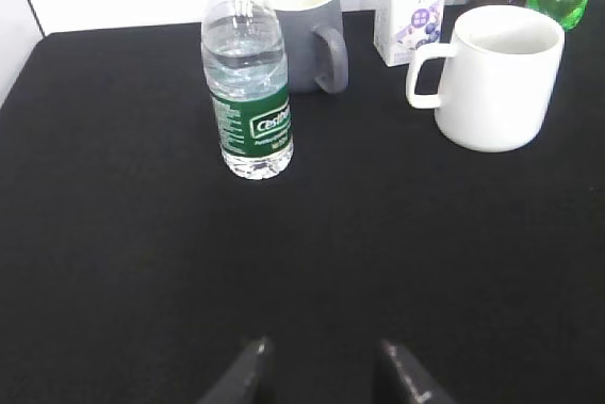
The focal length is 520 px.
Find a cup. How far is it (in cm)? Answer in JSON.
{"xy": [516, 45], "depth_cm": 43.9}
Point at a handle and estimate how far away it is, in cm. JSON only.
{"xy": [333, 79], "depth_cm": 45.5}
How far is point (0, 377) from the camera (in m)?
0.31
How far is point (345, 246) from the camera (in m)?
0.37
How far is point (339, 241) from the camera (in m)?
0.37
